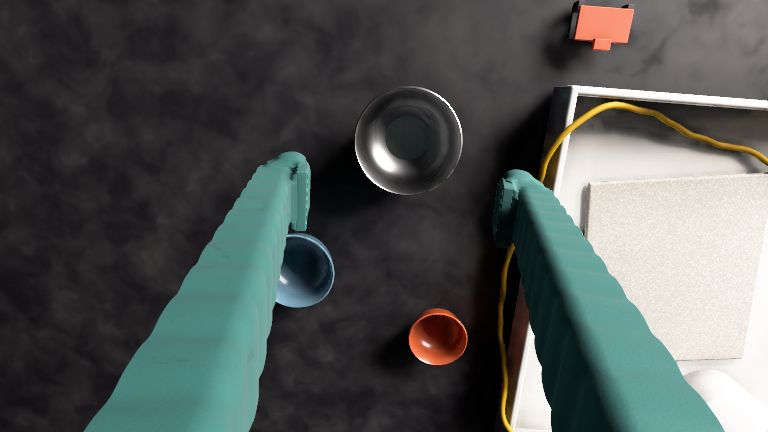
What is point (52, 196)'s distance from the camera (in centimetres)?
50.2

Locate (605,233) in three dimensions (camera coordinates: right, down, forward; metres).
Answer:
(0.239, 0.019, 0.480)

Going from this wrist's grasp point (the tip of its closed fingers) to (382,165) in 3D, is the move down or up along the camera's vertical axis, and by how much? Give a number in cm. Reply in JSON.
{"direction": "up", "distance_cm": 4.0}

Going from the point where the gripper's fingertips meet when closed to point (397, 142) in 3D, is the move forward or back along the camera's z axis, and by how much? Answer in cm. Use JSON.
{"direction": "forward", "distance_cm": 16.3}

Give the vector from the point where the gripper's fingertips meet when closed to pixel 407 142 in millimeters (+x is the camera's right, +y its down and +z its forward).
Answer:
(12, -64, 163)

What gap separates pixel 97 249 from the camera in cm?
51.8

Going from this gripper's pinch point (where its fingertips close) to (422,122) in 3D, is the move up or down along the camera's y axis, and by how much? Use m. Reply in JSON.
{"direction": "up", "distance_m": 0.084}

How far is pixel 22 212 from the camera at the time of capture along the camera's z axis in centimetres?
50.8

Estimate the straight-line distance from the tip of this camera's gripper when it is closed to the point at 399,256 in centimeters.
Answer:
21.4

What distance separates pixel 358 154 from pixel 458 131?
9.8 centimetres

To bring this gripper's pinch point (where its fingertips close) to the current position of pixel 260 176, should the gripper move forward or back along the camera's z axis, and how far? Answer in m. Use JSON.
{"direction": "back", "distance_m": 0.050}

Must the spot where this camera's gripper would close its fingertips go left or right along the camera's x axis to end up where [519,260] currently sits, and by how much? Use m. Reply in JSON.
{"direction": "right", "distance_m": 0.056}

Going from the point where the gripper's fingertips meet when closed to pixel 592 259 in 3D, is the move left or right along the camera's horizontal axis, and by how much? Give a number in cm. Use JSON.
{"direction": "right", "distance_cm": 6.3}

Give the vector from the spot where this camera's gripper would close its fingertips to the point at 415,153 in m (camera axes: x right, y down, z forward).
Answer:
(0.021, -0.053, 0.166)

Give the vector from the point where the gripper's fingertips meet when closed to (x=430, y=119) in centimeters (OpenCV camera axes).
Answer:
(3.5, -8.6, 15.2)

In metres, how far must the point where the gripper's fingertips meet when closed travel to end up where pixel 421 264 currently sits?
0.221

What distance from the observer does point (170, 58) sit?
1.499ft

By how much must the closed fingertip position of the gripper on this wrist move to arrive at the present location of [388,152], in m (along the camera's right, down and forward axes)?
(-0.008, -0.054, 0.166)

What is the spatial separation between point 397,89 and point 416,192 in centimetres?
9.9

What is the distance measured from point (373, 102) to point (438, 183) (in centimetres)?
9.9
